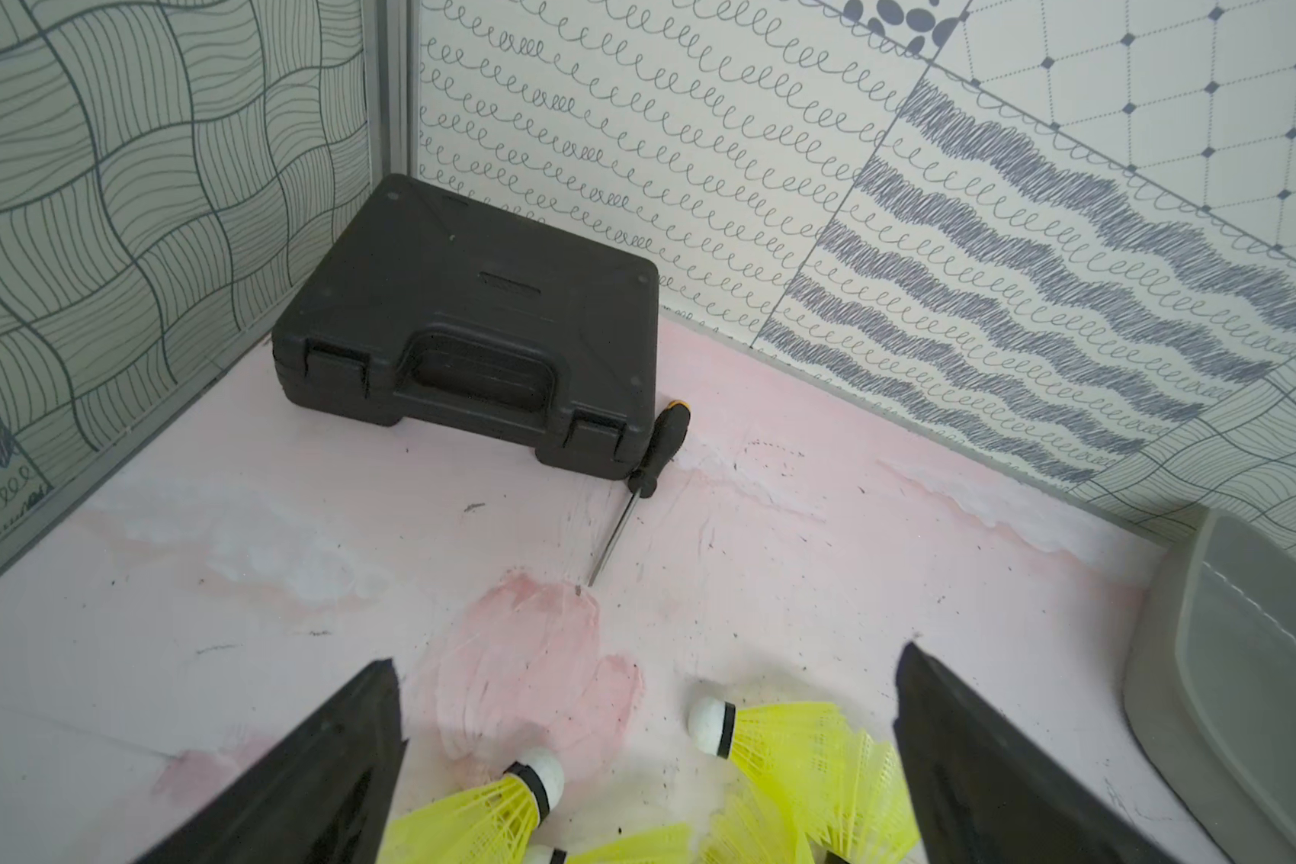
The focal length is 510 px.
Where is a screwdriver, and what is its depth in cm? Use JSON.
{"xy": [669, 432], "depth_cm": 39.4}
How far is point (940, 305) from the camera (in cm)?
48.4
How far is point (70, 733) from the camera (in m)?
0.21
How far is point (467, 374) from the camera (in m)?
0.33
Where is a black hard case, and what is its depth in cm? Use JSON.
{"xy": [466, 317], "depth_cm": 33.6}
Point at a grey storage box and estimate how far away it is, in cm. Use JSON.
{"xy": [1259, 676], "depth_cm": 49.6}
